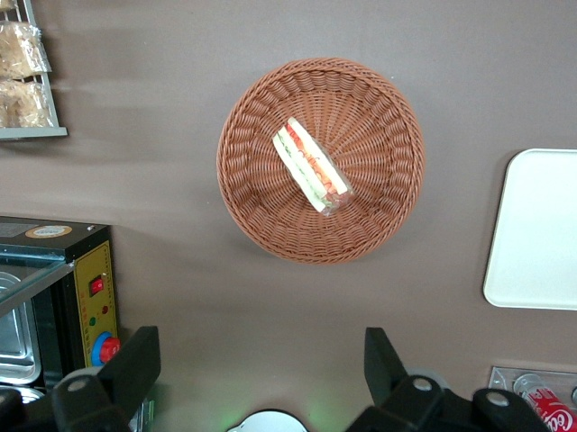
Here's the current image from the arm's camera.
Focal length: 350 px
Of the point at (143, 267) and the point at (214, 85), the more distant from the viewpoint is the point at (143, 267).
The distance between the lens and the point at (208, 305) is 63 cm.
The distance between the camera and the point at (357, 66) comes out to 45 cm.
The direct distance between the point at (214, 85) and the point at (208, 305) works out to 38 cm.
